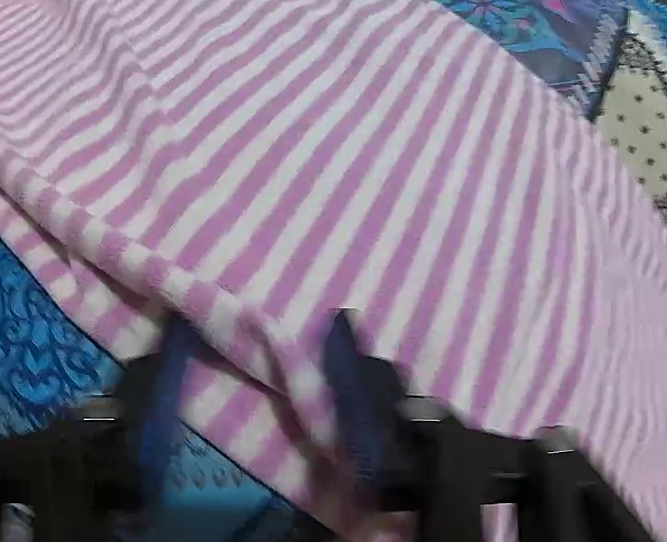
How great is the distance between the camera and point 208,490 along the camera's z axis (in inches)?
4.41

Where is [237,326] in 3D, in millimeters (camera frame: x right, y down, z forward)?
(-25, 15, 119)

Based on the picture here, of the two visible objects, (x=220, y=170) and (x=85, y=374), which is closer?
(x=85, y=374)

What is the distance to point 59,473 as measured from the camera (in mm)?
58

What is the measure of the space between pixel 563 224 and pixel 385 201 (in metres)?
0.087

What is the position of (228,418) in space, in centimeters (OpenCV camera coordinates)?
(-2.7, 4.1, 11.9)

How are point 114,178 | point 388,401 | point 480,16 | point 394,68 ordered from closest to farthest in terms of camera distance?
1. point 388,401
2. point 114,178
3. point 394,68
4. point 480,16

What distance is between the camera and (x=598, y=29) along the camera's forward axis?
0.277 meters

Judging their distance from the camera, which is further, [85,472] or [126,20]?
[126,20]

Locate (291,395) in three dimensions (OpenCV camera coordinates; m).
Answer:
(-0.010, 0.033, 0.118)

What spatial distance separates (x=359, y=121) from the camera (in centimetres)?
18.3

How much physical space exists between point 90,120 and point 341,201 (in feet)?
0.338

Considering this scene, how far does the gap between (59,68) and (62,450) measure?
18.3 centimetres

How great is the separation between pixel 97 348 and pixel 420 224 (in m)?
0.116

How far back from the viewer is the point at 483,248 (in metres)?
0.168

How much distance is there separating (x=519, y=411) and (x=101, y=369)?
0.433ft

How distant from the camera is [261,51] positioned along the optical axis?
192 mm

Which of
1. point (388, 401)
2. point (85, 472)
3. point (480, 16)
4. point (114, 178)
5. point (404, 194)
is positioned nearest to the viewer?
point (85, 472)

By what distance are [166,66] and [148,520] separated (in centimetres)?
17.3

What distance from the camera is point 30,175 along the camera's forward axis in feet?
0.427

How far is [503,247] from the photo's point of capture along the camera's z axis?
0.561 feet

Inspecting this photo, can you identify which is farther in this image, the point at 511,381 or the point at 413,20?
the point at 413,20

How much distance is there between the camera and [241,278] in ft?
0.449
